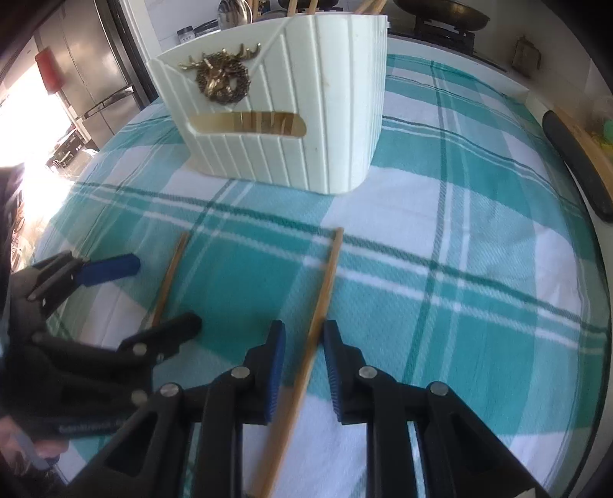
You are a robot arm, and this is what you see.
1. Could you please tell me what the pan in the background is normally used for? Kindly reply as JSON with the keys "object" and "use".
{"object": "pan", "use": "cooking food on a stove"}
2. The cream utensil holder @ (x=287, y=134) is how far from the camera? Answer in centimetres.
12.9 cm
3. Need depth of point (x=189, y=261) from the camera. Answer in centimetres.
15.5 cm
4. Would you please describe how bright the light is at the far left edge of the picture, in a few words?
Very bright and overexposed
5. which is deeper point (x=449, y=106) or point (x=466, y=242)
point (x=449, y=106)
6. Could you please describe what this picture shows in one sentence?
Black gripper fingers are positioned around a thin wooden stick on a teal and white plaid cloth, with another gripper at the left and a cream container with a decorative wreath emblem behind them.
